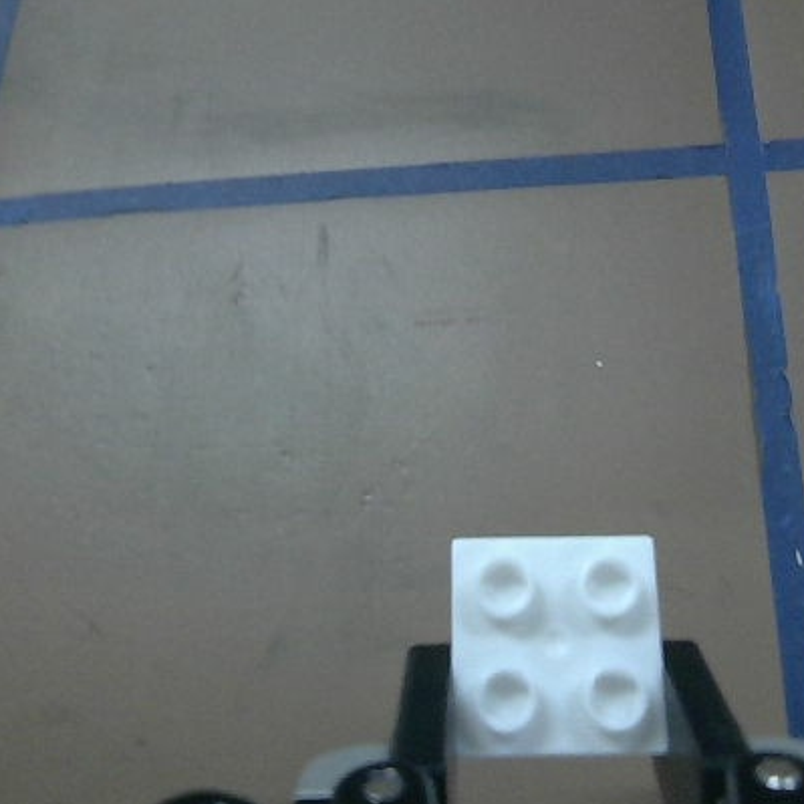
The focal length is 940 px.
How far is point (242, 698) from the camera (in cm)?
22.5
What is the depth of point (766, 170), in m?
0.257
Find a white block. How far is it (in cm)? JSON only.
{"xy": [557, 637], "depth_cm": 14.2}
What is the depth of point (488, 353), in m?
0.249
